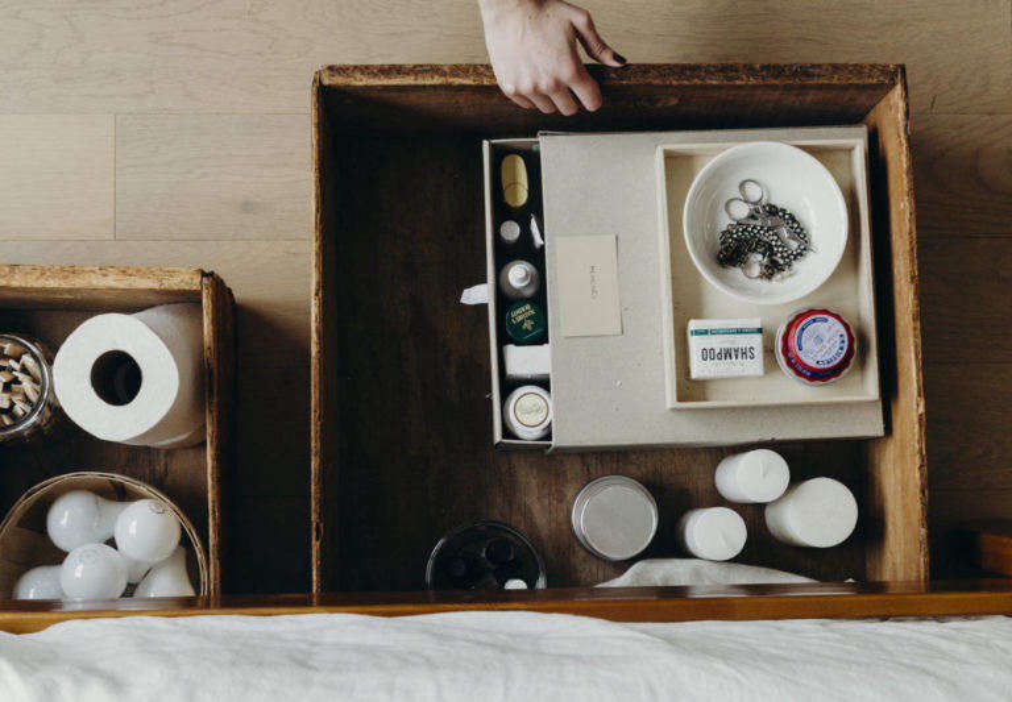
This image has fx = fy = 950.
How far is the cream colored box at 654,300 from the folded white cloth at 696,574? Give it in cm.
25.7
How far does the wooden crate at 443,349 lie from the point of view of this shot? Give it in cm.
95.7
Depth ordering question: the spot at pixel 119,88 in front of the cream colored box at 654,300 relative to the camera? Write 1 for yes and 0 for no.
0
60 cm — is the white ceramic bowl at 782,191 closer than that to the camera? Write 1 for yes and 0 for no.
0
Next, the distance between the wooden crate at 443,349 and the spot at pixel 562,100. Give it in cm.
27.2
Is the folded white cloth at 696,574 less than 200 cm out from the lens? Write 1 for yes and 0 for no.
1
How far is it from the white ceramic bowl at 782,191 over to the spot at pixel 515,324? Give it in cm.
27.5
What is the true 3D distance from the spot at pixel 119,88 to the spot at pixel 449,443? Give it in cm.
53.7
